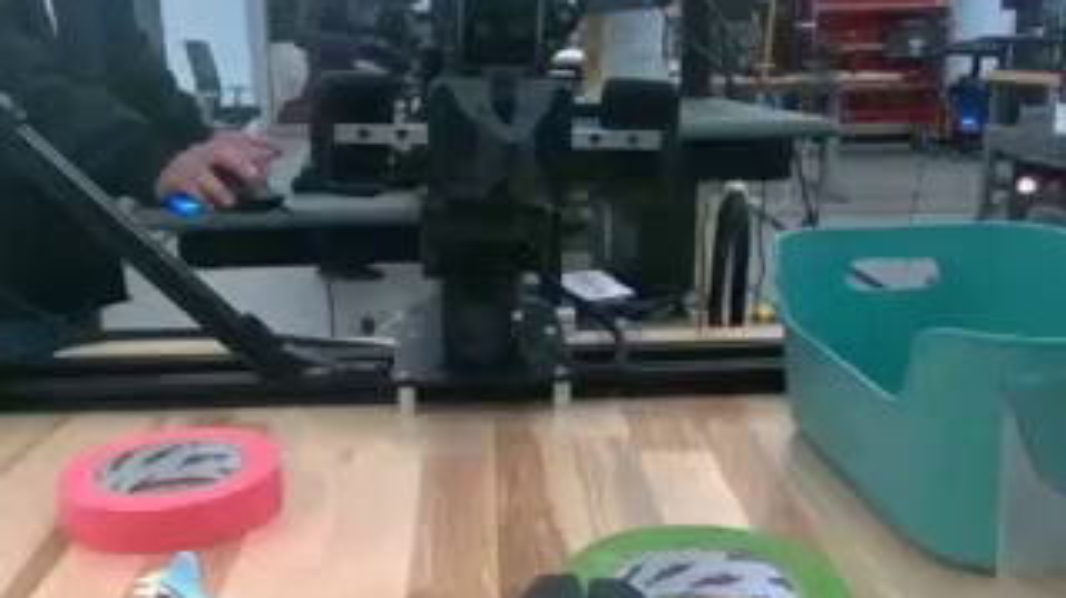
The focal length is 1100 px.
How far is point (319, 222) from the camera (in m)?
1.064
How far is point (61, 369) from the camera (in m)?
0.802
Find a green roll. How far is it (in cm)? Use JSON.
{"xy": [686, 562], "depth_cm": 48.2}
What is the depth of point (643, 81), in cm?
57.9
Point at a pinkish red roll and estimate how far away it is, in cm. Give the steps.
Pixel: (172, 486)
Edge pixels: (57, 506), (278, 474)
Size in pixels = √((278 − 57)² + (506 − 474)²) = 223 px
Actual size ≈ 11.3 cm
Distance from the camera = focal length × actual size ÷ size in pixels = 1100 × 11.3 ÷ 223 = 55.7 cm
